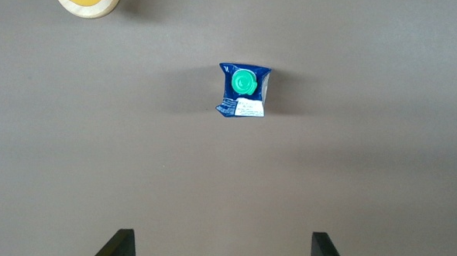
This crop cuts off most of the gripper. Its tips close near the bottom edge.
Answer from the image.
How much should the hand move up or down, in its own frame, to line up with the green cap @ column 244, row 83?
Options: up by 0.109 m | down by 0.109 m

up by 0.109 m

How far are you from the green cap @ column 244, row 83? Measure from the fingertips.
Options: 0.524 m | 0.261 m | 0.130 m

0.261 m

